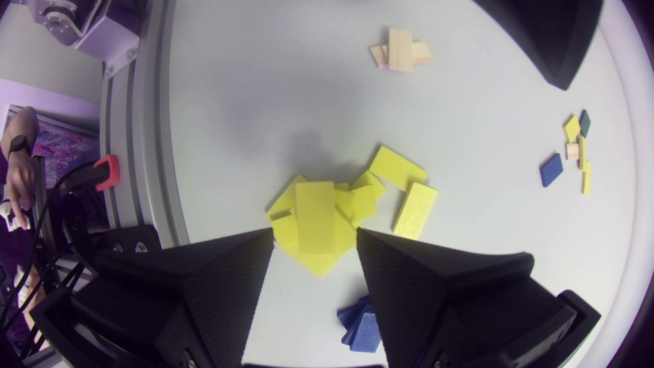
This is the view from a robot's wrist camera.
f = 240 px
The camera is 0.17 m above the tabletop.
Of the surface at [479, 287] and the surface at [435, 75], the surface at [479, 287] is higher.
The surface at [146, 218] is 0.04 m above the tabletop.
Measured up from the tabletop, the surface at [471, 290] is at 0.13 m.
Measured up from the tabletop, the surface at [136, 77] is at 0.04 m.
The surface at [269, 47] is 0.00 m above the tabletop.
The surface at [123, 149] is 0.04 m above the tabletop.
